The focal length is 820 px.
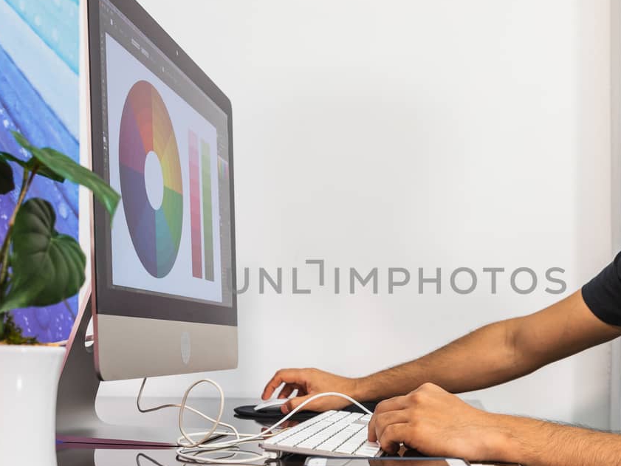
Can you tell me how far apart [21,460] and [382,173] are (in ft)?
5.06

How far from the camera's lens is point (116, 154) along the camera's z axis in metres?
1.03

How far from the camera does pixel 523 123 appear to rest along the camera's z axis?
2108mm

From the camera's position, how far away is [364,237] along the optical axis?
216cm

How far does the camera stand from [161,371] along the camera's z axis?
112cm

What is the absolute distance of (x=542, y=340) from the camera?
1.65 metres

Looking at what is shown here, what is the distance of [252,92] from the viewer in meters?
2.24

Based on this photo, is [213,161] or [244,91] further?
[244,91]

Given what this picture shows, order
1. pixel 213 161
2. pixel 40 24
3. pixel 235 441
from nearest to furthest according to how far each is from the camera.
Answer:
pixel 235 441, pixel 213 161, pixel 40 24

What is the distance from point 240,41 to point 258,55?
0.06 meters

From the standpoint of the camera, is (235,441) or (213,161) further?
(213,161)

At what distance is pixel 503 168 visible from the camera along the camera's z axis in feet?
6.91

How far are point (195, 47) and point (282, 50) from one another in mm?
235

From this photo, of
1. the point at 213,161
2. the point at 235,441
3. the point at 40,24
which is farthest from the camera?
the point at 40,24

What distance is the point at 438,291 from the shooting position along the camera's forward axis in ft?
6.93

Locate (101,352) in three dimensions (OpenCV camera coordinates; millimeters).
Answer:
(-230, 134, 935)

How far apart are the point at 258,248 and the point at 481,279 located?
0.59 m

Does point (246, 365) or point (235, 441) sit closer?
point (235, 441)

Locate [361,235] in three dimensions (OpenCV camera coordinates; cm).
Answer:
(14, 1, 216)

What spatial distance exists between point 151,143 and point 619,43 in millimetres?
1351

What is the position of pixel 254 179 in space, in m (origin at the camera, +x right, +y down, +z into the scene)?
(-0.15, -0.14, 2.22)

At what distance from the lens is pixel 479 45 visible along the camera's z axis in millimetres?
2146

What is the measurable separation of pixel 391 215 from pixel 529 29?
601 millimetres
